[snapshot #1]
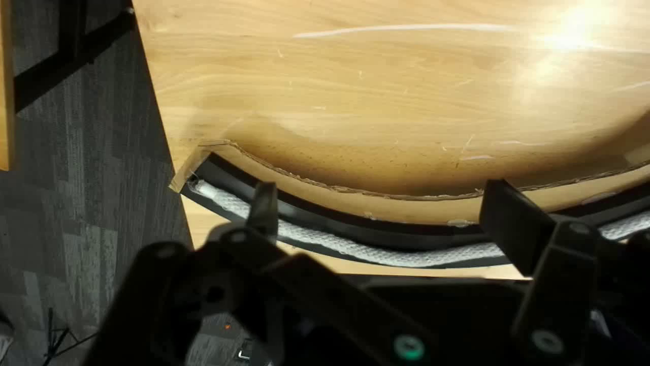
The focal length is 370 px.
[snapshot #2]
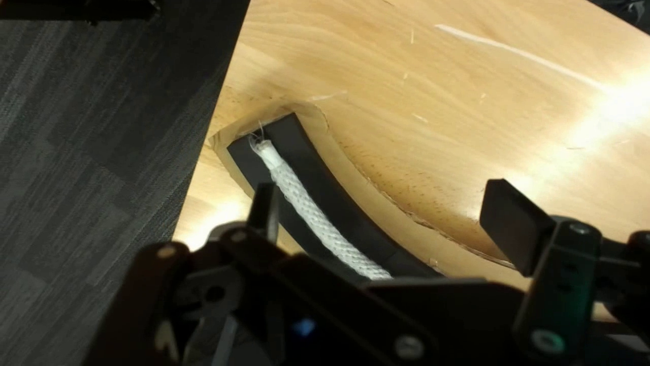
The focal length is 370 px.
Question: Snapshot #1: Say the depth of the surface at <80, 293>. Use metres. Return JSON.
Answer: {"value_m": 2.091}

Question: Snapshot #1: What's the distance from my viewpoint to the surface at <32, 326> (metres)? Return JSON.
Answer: {"value_m": 2.316}

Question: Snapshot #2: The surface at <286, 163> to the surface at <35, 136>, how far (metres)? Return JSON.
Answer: {"value_m": 1.368}

